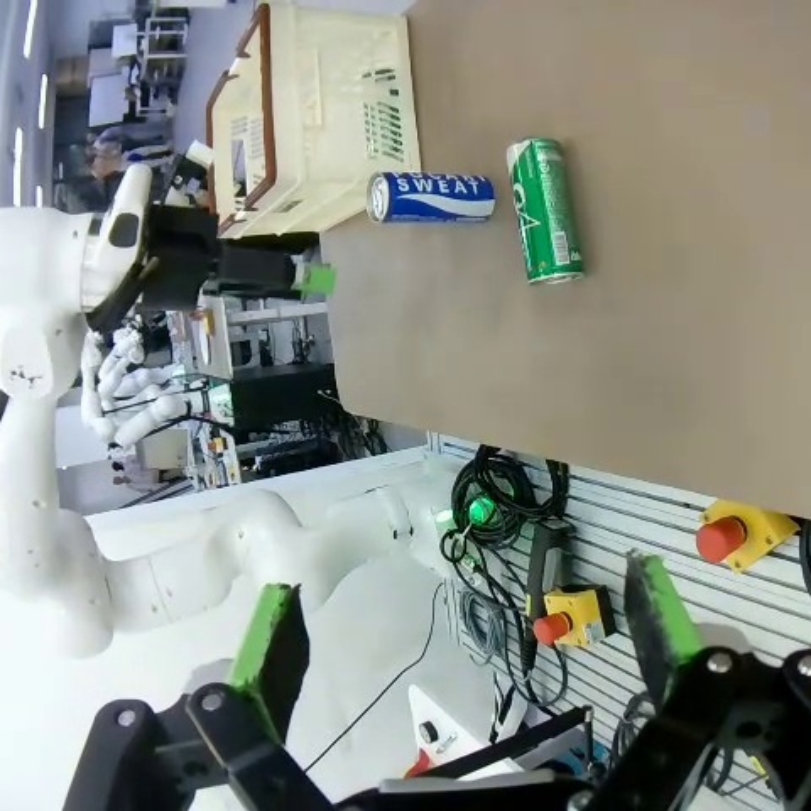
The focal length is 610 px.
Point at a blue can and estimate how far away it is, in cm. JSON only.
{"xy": [431, 193], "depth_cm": 59.2}
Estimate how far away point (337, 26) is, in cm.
65.5
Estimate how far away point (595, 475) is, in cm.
79.5
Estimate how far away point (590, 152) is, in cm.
51.5
